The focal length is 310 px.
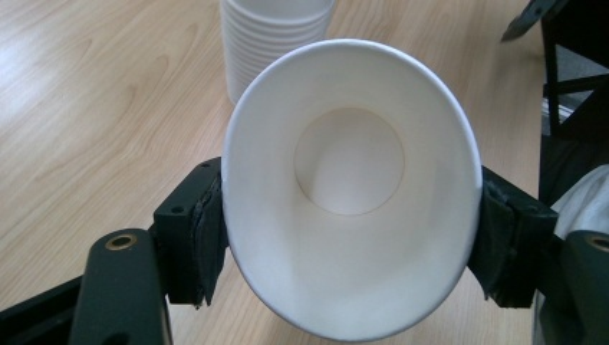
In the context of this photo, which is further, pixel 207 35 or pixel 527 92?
pixel 527 92

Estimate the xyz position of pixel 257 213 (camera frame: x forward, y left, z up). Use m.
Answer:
(0.097, 0.015, -0.013)

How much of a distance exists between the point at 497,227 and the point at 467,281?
0.179 meters

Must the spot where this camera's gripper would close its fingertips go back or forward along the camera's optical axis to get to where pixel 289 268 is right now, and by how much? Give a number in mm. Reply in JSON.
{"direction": "back", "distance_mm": 19}

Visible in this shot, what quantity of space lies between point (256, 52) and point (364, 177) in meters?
0.118

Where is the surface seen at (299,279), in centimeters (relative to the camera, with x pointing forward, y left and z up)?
(9.3, 0.2, -3.2)

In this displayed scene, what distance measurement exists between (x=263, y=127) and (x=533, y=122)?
1.068 feet

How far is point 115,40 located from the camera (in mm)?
276

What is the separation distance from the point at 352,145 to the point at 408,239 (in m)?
0.045

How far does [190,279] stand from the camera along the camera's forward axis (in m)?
0.073

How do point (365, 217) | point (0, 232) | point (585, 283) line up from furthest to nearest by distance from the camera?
point (0, 232) > point (365, 217) > point (585, 283)

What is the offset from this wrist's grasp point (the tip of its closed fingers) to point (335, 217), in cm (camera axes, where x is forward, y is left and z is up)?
(2.0, -0.4, -1.2)

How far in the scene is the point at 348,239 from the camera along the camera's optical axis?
0.116 meters

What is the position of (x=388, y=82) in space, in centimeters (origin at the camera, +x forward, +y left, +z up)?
(9.2, -2.5, 2.7)

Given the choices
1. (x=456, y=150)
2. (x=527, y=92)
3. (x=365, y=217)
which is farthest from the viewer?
(x=527, y=92)

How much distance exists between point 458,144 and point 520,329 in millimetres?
205

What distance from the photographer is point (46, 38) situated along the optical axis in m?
0.267

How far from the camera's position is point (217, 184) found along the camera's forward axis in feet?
0.280

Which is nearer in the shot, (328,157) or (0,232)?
(328,157)

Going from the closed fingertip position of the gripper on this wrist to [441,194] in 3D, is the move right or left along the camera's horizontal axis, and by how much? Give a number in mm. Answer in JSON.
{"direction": "right", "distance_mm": 32}

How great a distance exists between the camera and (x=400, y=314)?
3.22 inches

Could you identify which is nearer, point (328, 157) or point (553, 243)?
point (553, 243)

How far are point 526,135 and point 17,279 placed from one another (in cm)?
41.4

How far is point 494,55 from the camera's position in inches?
13.77

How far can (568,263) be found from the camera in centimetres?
6.2

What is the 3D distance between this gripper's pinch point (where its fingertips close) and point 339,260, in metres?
0.024

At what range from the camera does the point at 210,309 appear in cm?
19.1
